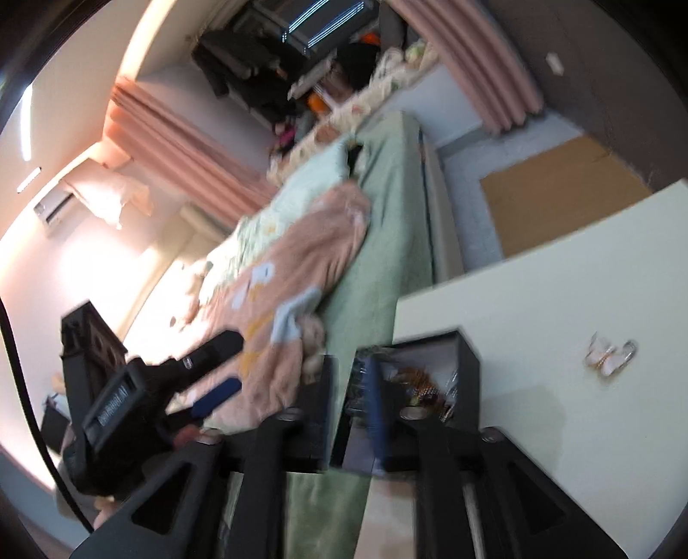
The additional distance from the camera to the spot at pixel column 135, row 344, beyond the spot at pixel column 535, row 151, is 56 cm.
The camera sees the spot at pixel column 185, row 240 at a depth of 199 cm.
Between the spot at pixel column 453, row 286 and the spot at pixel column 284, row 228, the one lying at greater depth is the spot at pixel column 284, row 228.
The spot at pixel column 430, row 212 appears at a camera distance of 73 cm.
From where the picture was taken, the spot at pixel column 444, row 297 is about 28 cm away.
